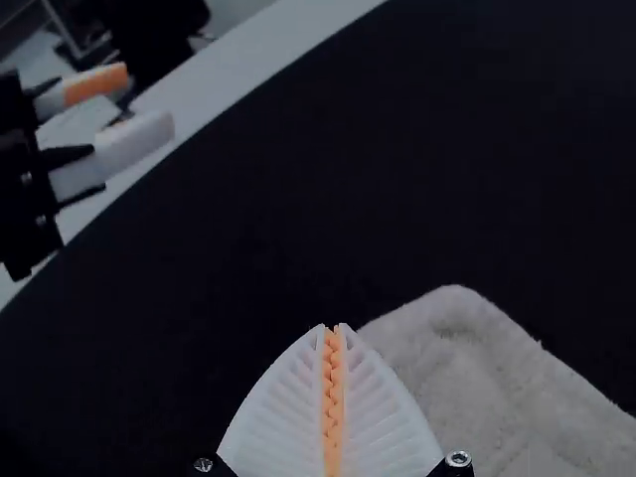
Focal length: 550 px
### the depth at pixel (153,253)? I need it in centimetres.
37.5 cm

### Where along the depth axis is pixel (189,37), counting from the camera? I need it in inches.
64.7 in

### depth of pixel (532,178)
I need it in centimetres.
28.9 cm

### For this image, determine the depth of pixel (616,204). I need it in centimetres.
25.2 cm

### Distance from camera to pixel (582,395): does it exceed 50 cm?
no

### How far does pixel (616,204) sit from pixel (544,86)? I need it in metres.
0.125 m

